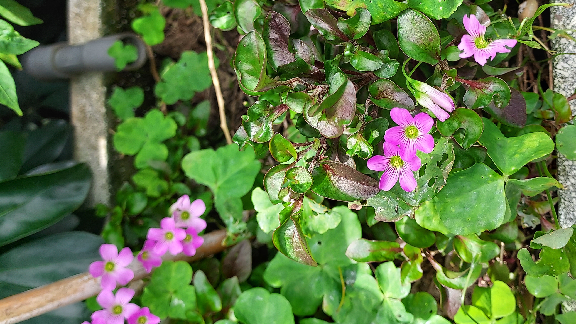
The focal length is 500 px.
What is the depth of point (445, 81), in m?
0.267
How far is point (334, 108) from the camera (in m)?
0.246
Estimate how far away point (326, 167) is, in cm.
26.0
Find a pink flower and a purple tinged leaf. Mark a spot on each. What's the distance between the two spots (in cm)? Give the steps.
Pink flower: at (478, 41), depth ≈ 25.4 cm
Purple tinged leaf: at (343, 182), depth ≈ 25.6 cm
Gap across the image ≈ 9.9 cm
Depth gap = 25.6 - 25.4 = 0.2 cm
Total distance = √(gap across the image² + depth gap²) = √(9.9² + 0.2²) = 9.9 cm
